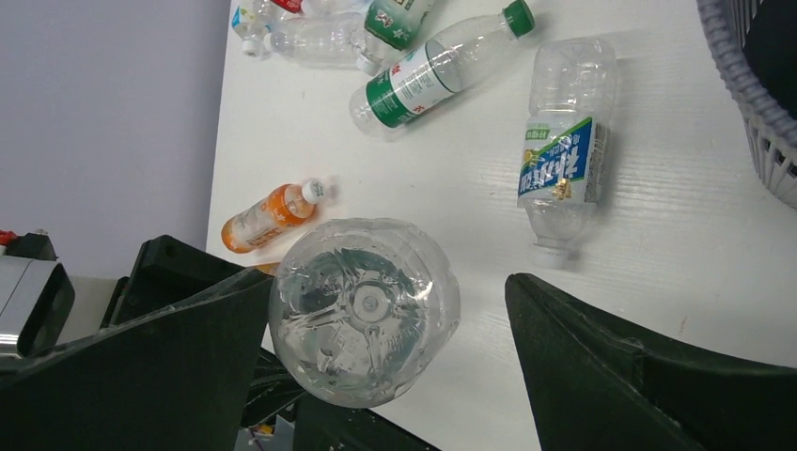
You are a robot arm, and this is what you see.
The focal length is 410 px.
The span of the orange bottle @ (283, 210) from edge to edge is 5.8 centimeters.
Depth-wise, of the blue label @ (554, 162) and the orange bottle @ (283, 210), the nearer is the blue label.
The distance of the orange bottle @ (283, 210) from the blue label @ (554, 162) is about 37.9 centimeters.
